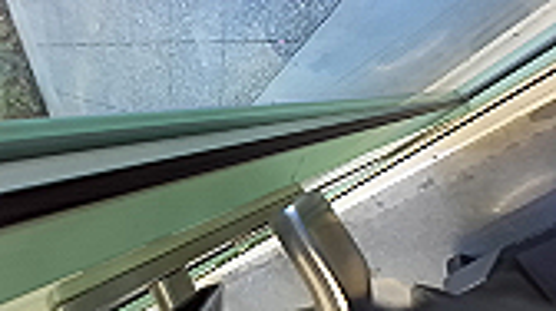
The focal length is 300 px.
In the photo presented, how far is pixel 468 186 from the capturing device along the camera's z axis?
96.3 cm

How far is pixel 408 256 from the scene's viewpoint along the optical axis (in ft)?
3.735

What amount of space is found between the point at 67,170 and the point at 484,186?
109.7 centimetres

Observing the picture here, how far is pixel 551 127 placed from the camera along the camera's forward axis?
810 millimetres

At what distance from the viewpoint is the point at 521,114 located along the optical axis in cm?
84.3

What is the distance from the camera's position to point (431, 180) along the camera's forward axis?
1.034 m

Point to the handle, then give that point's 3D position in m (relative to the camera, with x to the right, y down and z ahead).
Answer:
[322,249], at (0.022, 0.045, 0.142)

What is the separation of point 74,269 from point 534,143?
1.078 metres

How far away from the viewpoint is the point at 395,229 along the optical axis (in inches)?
45.49

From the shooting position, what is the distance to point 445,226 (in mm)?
1031

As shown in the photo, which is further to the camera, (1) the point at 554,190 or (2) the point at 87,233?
(1) the point at 554,190

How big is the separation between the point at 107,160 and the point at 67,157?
0.015 meters

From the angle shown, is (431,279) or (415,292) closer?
(415,292)

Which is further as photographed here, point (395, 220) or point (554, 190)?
point (395, 220)

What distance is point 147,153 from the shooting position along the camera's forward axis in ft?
0.494

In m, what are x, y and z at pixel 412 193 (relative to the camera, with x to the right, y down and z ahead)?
(0.491, 0.138, 1.089)

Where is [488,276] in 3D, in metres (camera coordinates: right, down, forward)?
(0.538, 0.308, 0.762)
